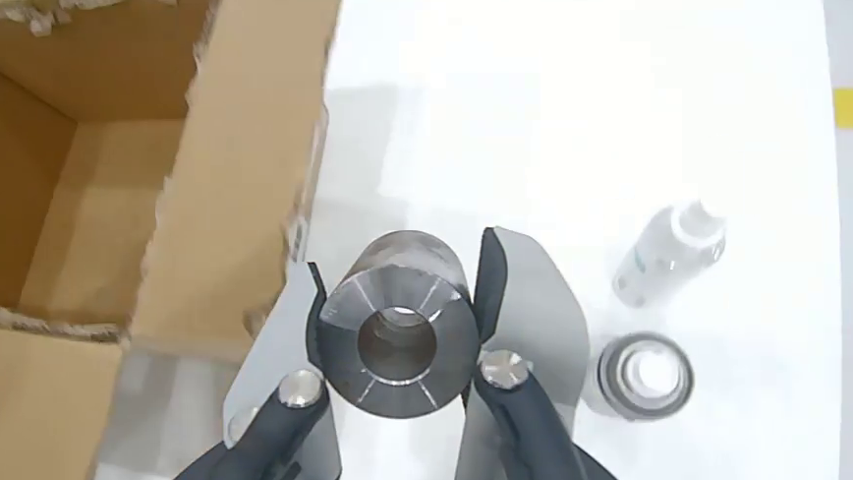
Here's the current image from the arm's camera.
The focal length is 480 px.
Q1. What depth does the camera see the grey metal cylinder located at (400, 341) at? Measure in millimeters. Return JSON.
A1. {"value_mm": 104}

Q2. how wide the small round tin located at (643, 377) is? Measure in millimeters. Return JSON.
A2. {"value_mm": 44}

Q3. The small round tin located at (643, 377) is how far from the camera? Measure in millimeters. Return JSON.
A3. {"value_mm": 224}

